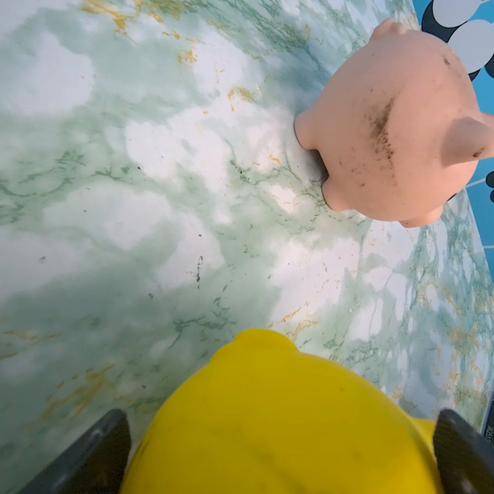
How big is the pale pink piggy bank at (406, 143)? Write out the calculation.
Real size ≈ 10.0 cm
Endpoints: (335, 72), (456, 193)
Size in pixels = √((456 - 335)² + (193 - 72)²) = 171 px
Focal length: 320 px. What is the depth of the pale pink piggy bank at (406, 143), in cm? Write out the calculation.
Distance from the camera = focal length · real size / size in pixels = 320 · 10.0 / 171 = 18.7 cm
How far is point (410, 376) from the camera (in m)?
0.27
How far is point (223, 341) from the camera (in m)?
0.15
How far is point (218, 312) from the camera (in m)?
0.15
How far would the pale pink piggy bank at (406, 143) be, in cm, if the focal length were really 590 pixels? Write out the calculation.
Distance from the camera = focal length · real size / size in pixels = 590 · 10.0 / 171 = 34.5 cm
